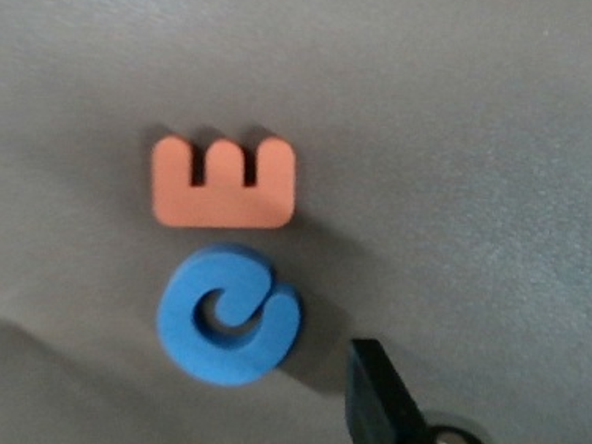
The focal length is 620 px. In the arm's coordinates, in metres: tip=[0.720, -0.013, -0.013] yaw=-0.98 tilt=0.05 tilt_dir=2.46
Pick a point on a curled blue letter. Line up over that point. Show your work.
Curled blue letter: pixel (230, 270)
Going straight down, the gripper lands at: (167, 366)
Offset right in the picture ~ 0.018 m
Offset up in the picture ~ 0.032 m
Picture right, in the arm's axes = (cos(yaw), sin(yaw)) = (cos(-0.98), sin(-0.98)) = (0.557, -0.830)
Picture up, in the arm's axes = (-sin(yaw), cos(yaw)) = (0.830, 0.557)
Move = offset right * picture right + offset up * picture up = 0.018 * (0.557, -0.830) + 0.032 * (0.830, 0.557) = (0.037, 0.003) m
Goal = tip + move = (0.720, -0.013) + (0.037, 0.003) = (0.757, -0.010) m
Distance to move = sqrt(0.037**2 + 0.003**2) = 0.037 m
Already lined up (within 0.02 m)? 0.037 >= 0.02, so no
